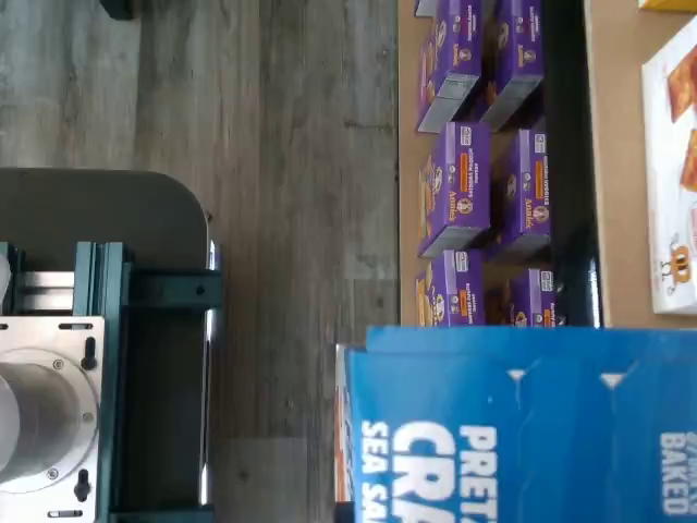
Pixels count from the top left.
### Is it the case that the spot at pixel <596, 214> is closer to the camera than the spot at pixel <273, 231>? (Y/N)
Y

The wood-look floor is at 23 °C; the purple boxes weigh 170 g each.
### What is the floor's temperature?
23 °C

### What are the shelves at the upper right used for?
They are used for holding and displaying boxed food.

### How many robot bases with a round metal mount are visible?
Just one

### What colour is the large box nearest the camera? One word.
Blue

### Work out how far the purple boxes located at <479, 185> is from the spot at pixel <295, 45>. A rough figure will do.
about 49 centimetres

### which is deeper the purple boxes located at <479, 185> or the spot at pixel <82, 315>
the purple boxes located at <479, 185>

